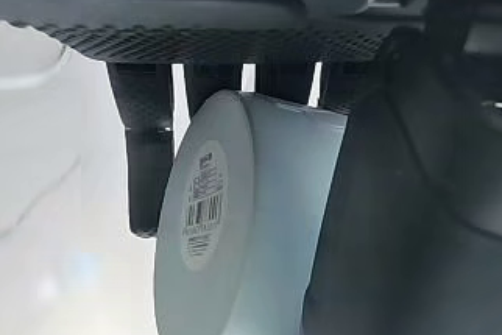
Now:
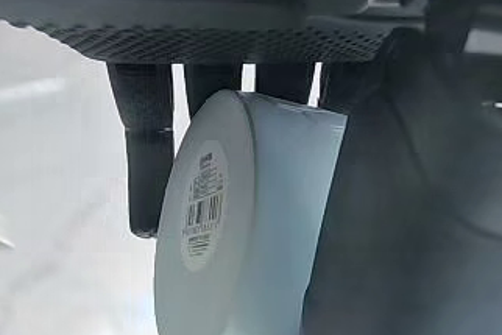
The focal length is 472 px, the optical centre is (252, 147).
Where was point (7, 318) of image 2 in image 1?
out of view
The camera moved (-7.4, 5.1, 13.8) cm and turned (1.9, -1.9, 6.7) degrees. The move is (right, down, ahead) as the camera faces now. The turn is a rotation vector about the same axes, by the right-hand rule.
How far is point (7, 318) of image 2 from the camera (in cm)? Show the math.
Match in image 1: out of view, so can't triangulate
Estimated depth ≈ 69.7 cm
